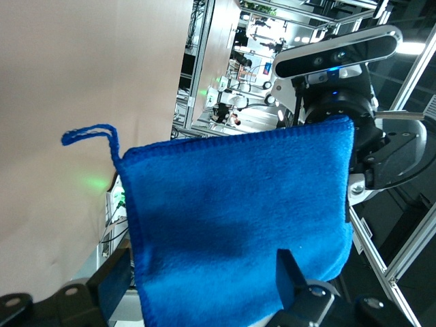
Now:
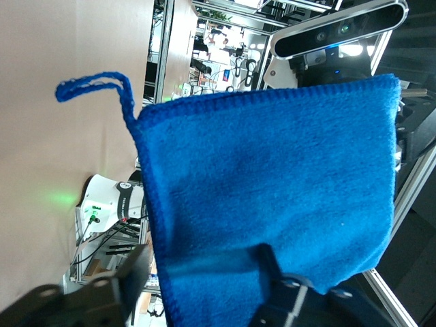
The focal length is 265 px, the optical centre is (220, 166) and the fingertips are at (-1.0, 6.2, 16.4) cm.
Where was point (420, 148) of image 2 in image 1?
[391, 176]
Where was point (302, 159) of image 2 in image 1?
[257, 190]
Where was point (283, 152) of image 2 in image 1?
[241, 185]
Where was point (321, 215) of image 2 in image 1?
[282, 240]
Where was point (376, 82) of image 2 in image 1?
[322, 128]
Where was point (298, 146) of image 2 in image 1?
[253, 180]
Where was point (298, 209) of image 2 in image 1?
[259, 234]
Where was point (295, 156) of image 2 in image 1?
[251, 187]
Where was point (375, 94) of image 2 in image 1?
[321, 137]
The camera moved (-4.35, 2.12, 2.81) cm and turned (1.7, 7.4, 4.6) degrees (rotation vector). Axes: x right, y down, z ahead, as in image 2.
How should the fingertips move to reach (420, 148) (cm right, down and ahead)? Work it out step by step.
In image 1: (391, 176)
Lens distortion: small
Corrected for the turn = (391, 176) rotated by (-1.7, -7.4, -4.6) degrees = (347, 171)
Shift in x = 347 - 420 = -73 px
Pixels from centre = 347 - 220 = 127 px
Depth = (focal length * move right - pixels from centre * move ahead) / shift = (265 * (-4.35) - 127 * 2.81) / (-73) = (-1152.75 - 356.87) / (-73) = -1509.62 / (-73) = 20.7 cm
Right of the camera: about 15.9 cm
Down from the camera: about -1.4 cm
From the fingertips = (right, down, depth) - fingertips = (15.9, -1.4, 20.7) - (-1.0, 6.2, 16.4) = (16.9, -7.6, 4.3) cm
Is that point where the fingertips would close? no
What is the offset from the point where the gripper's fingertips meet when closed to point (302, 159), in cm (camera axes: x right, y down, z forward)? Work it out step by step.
In image 1: (257, 190)
Lens distortion: small
Corrected for the turn = (257, 190) rotated by (-1.7, -7.4, -4.6) degrees = (225, 196)
Shift in x = 225 - 302 = -77 px
Pixels from centre = 225 - 220 = 5 px
Depth = (focal length * move right - pixels from centre * move ahead) / shift = (265 * (-4.35) - 5 * 2.81) / (-77) = (-1152.75 - 14.05) / (-77) = -1166.8 / (-77) = 15.2 cm
Right of the camera = (x - centre x) * depth / focal length = (302 - 220) * 15.2 / 265 = 4.7 cm
Down from the camera = (y - centre y) * depth / focal length = (159 - 166) * 15.2 / 265 = -0.4 cm
From the fingertips = (right, down, depth) - fingertips = (4.7, -0.4, 15.2) - (-1.0, 6.2, 16.4) = (5.7, -6.6, -1.2) cm
Is that point where the fingertips would close? no
